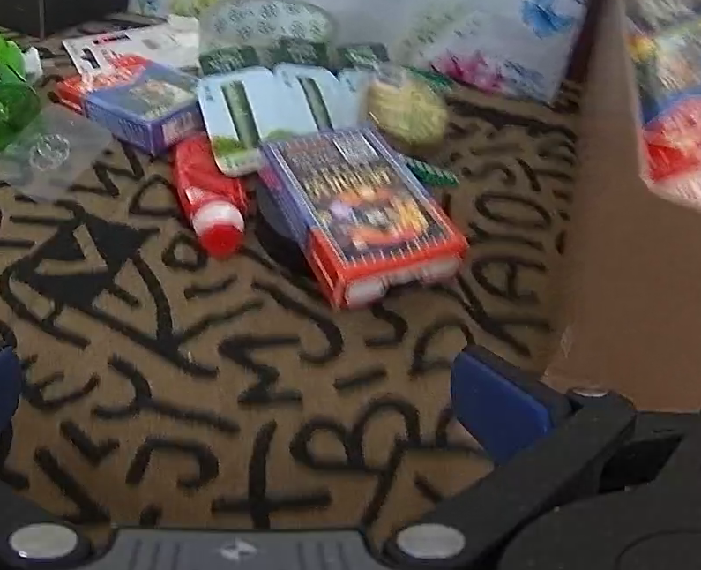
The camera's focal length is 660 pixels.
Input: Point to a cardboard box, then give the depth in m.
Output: [680, 272], 0.189 meters
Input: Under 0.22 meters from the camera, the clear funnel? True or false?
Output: I don't see a clear funnel.
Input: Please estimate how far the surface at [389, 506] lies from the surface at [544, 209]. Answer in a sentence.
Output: As the crow flies, the surface at [389, 506] to the surface at [544, 209] is 0.197 meters.
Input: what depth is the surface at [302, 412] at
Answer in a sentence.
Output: The distance from the camera to the surface at [302, 412] is 0.239 meters.
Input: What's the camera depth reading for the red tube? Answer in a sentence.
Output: The red tube lies at roughly 0.295 meters from the camera.
